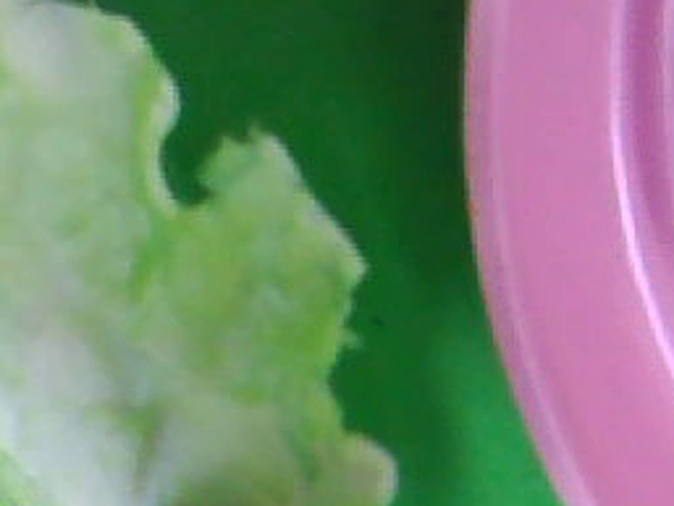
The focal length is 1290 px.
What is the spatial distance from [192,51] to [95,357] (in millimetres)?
52

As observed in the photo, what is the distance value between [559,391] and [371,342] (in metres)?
0.038

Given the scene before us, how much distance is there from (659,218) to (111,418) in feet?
0.206

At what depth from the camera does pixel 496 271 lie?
12.8 cm

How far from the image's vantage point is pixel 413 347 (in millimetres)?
167

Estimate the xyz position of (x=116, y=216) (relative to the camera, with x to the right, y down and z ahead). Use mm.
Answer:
(-19, -3, 113)

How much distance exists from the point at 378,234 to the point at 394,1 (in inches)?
1.15

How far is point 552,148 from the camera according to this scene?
131 mm

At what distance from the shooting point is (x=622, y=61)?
13.3cm

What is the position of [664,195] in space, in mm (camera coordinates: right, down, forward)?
(35, -6, 141)

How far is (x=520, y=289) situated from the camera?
0.426 feet

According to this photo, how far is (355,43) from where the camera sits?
15.2 cm

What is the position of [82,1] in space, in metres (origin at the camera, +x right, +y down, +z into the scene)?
(-0.031, -0.031, 0.155)

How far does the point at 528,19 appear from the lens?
0.121 metres

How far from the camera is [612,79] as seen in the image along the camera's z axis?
0.438 ft

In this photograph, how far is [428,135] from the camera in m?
0.155

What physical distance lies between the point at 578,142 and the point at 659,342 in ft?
0.083
